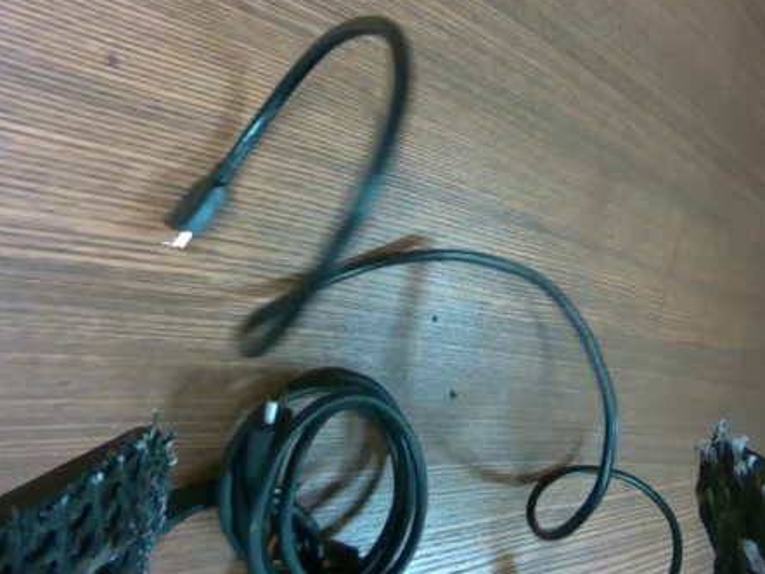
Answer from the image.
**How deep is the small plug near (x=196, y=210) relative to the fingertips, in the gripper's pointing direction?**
Approximately 11.7 centimeters.

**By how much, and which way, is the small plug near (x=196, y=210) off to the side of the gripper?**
For the small plug near (x=196, y=210): 8.7 centimeters to the left.

